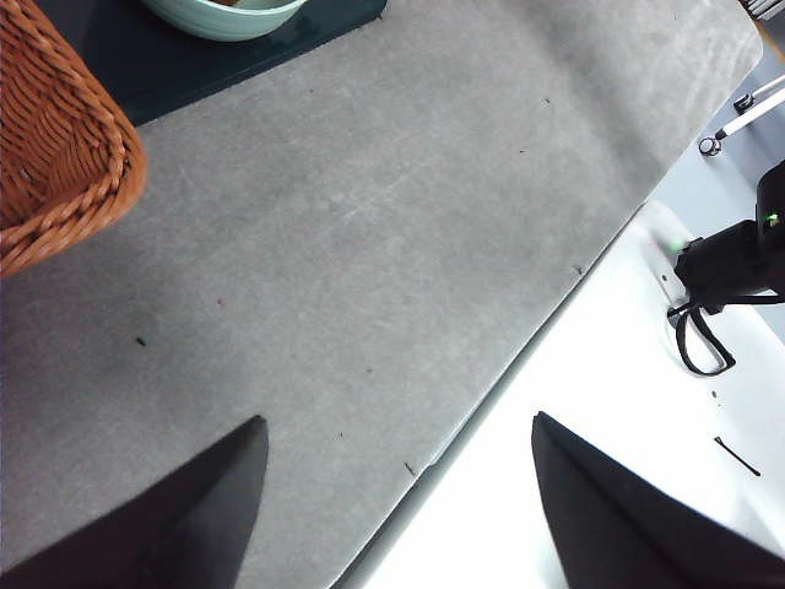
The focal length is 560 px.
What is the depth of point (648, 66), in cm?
59.9
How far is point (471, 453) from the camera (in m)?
0.342
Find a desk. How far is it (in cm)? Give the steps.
Position in the image: (367, 246)
Edges: (168, 115), (493, 383)
Size in pixels = √((493 − 168)² + (383 − 115)²) = 421 px
True size ≈ 25.5 cm
Depth = focal length × true size / size in pixels = 560 × 25.5 / 421 = 33.9 cm
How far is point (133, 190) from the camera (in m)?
0.233
